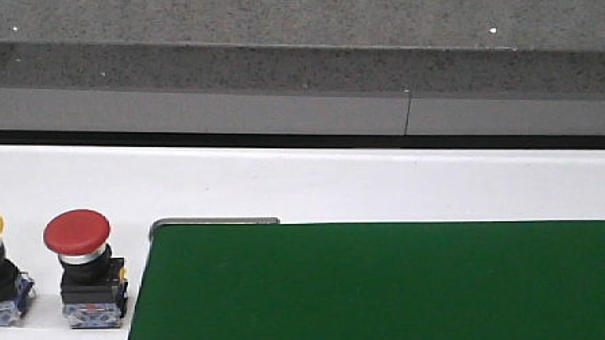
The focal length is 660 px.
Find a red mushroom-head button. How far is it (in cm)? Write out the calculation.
Location: (77, 231)
Endpoints: (45, 232), (109, 232)
Apparent span = 109 - 45 = 64 px
Real span ≈ 3.8 cm
Distance = focal length · real span / apparent span = 660 · 3.8 / 64 = 39.2 cm
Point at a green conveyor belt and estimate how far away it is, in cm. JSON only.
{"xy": [528, 325], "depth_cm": 34.7}
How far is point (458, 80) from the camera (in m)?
0.546
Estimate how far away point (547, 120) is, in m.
0.579
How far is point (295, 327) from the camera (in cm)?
34.7
